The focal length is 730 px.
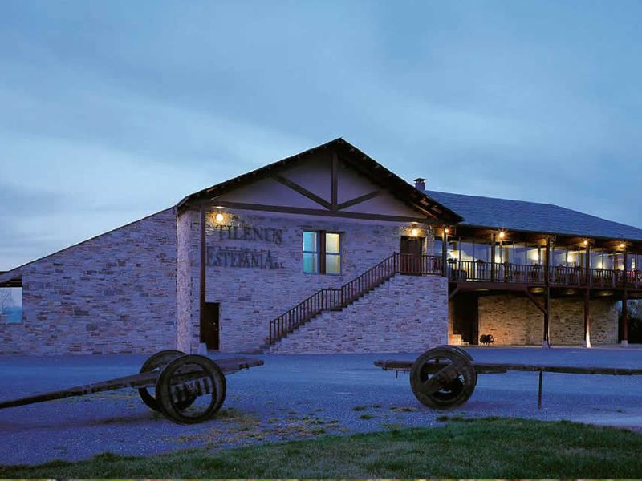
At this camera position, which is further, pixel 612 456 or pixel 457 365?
pixel 457 365

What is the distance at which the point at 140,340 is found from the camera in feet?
84.4

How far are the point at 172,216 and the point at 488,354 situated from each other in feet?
39.8

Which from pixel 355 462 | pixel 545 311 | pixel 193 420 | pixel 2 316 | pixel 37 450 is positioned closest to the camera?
pixel 355 462

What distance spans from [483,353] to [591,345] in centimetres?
1375

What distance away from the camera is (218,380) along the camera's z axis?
9.04 m

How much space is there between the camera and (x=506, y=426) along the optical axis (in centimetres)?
782

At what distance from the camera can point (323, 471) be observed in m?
5.68

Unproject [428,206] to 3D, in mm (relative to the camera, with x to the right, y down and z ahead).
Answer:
(4218, -1333, 28583)

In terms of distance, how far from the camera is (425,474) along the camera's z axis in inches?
219

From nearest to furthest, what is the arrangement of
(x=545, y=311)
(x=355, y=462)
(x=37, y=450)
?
(x=355, y=462) < (x=37, y=450) < (x=545, y=311)

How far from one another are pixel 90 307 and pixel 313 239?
8377 millimetres

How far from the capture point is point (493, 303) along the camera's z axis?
34569 mm

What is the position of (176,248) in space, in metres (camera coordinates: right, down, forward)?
(-5.26, 0.31, 26.63)

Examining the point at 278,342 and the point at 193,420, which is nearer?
the point at 193,420

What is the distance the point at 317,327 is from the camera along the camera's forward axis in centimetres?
2495

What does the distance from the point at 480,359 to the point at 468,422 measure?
43.9 ft

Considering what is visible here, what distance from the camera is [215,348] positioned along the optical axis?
26812 millimetres

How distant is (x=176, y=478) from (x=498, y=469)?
97.6 inches

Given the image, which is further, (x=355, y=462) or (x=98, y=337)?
(x=98, y=337)

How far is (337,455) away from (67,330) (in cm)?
2053

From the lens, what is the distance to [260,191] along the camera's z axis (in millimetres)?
26092

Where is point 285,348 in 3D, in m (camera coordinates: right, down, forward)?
(-1.19, 3.60, 24.37)
